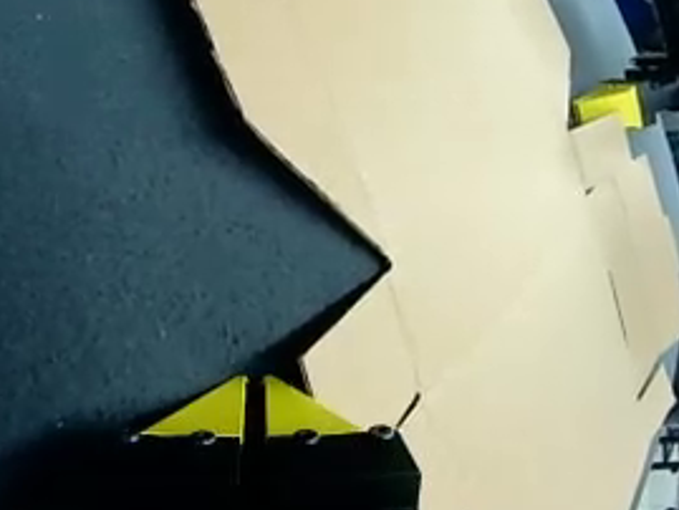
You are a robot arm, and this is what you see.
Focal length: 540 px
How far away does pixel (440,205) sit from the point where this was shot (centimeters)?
16.2 centimetres.
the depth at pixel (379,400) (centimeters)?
12.8 centimetres.
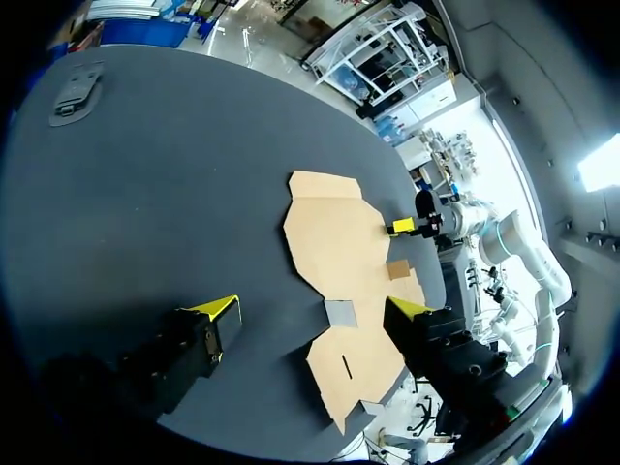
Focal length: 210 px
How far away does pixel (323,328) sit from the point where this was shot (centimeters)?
22.9 centimetres.
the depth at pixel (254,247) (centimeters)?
20.9 centimetres.
